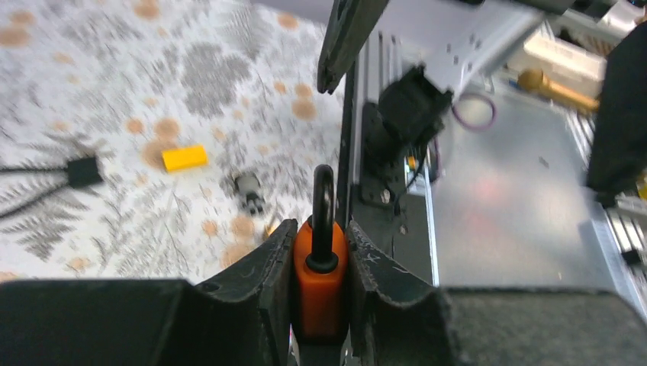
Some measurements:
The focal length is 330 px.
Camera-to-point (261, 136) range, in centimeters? 47.4 centimetres
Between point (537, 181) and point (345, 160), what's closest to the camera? Point (345, 160)
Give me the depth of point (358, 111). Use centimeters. 55.2 centimetres
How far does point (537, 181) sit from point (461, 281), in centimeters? 29.4 centimetres
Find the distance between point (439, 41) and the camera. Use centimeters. 69.2 centimetres
